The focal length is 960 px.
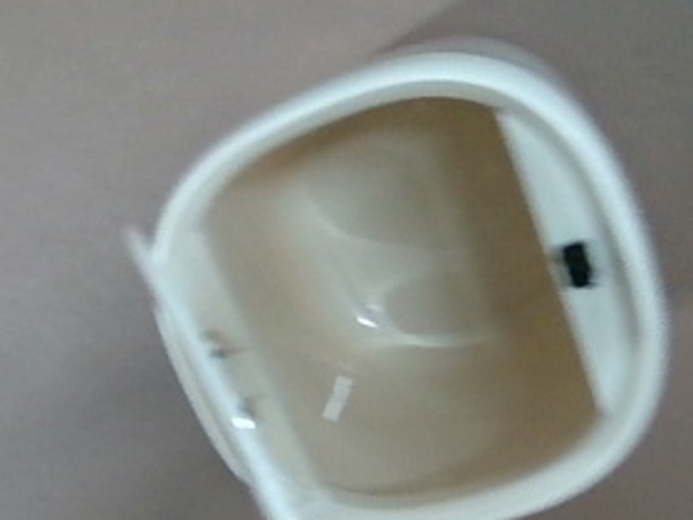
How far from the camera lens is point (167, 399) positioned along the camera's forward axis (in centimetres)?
43.3

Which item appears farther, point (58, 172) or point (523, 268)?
point (58, 172)

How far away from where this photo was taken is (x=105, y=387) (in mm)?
437

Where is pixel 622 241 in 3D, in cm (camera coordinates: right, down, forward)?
(6.7, -0.4, 23.8)

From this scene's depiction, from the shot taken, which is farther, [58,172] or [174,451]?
[174,451]

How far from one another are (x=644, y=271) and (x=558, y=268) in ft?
0.071

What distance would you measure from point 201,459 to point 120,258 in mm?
101

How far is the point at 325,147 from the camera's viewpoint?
0.381 meters

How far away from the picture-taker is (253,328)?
26.1cm

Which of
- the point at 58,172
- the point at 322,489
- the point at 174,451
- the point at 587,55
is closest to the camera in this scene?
the point at 322,489

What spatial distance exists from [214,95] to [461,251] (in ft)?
0.378

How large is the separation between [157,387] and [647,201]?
8.82 inches

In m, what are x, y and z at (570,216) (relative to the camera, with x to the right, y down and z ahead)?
(0.054, -0.010, 0.238)

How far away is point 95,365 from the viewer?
1.425 ft

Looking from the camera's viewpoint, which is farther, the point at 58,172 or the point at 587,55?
the point at 58,172

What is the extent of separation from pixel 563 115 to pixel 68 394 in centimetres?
29.5

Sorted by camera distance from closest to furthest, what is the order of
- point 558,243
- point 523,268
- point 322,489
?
point 558,243 → point 322,489 → point 523,268

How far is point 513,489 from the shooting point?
0.884 feet

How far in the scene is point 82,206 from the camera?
16.18 inches

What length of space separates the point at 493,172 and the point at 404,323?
71 mm

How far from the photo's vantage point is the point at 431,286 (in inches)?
15.33

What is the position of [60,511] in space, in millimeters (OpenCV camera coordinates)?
(-145, 127, 465)

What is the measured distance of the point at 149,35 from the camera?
1.260 feet
